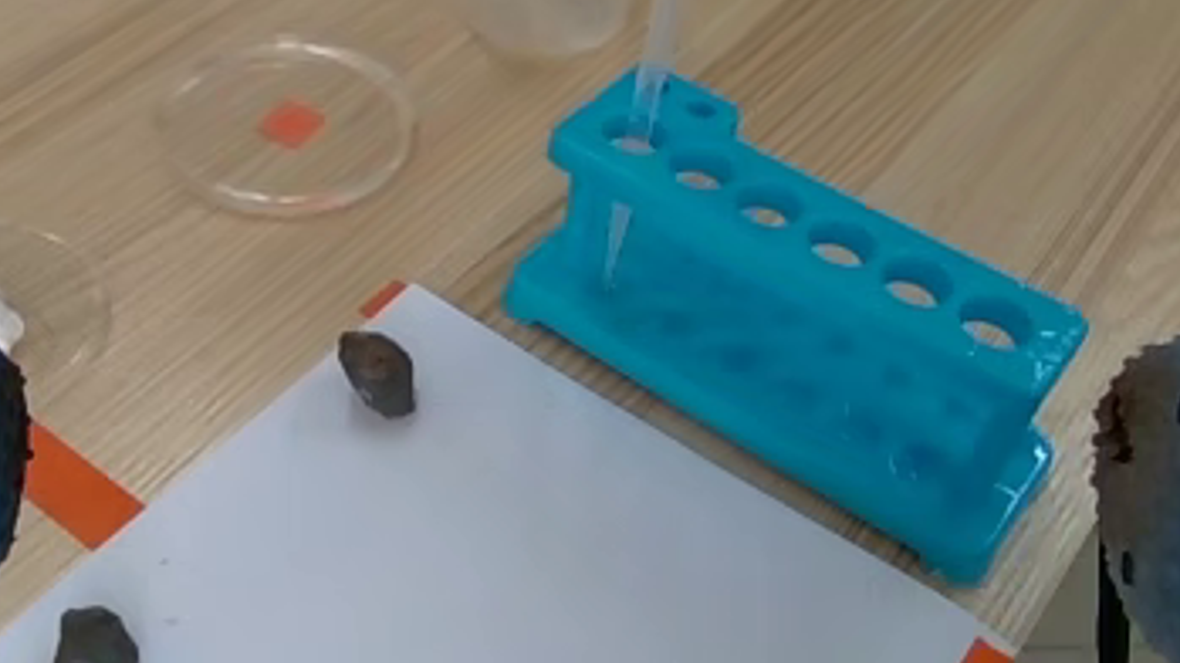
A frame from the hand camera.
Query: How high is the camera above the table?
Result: Approx. 30.7 cm
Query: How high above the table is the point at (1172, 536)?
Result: Approx. 22.5 cm
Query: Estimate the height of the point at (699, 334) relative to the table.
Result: Approx. 1.6 cm
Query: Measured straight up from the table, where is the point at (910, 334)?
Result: Approx. 7.1 cm
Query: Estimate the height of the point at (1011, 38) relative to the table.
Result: Approx. 0.0 cm
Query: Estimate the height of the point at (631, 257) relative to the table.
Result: Approx. 3.2 cm
